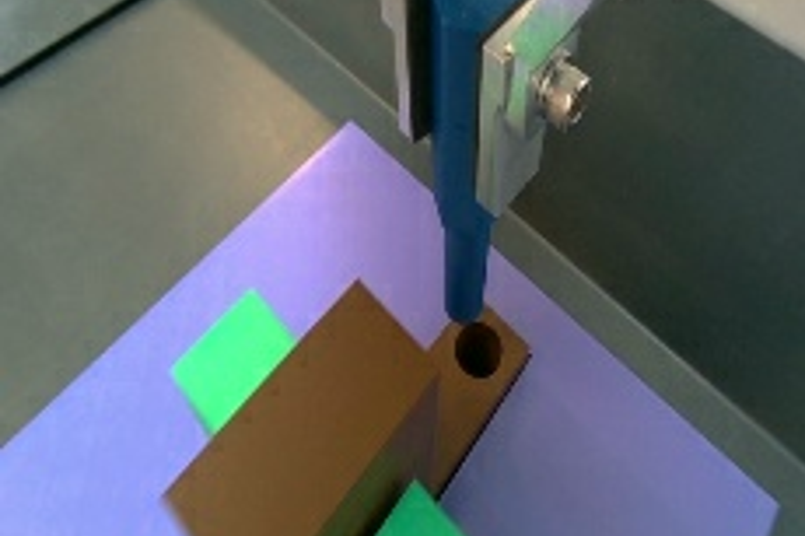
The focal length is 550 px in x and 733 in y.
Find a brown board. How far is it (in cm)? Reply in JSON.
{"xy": [334, 457], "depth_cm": 12.5}
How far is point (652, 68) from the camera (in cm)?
25.4
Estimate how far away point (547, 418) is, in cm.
21.6
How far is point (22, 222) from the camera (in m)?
0.31
